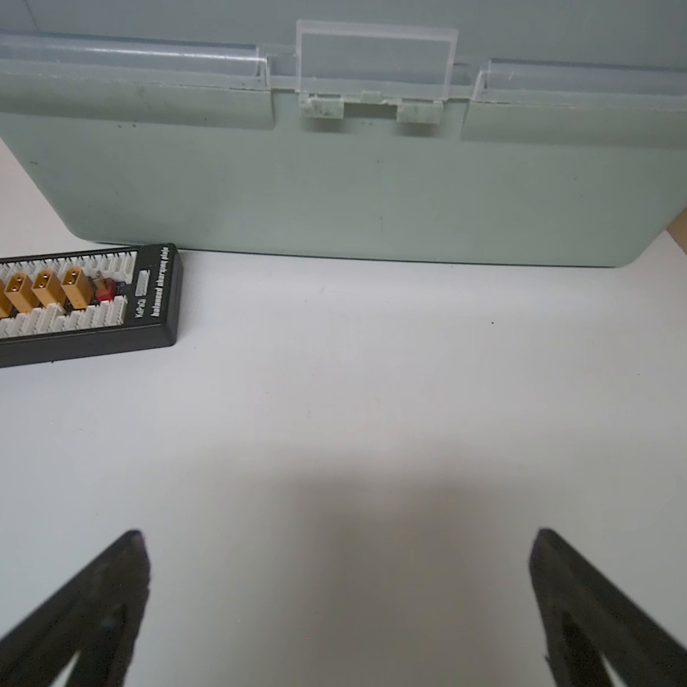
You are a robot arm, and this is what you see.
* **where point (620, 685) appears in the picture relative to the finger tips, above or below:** below
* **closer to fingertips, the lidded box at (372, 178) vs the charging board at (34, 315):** the lidded box
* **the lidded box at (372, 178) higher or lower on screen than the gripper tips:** higher
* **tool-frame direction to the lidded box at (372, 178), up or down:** up
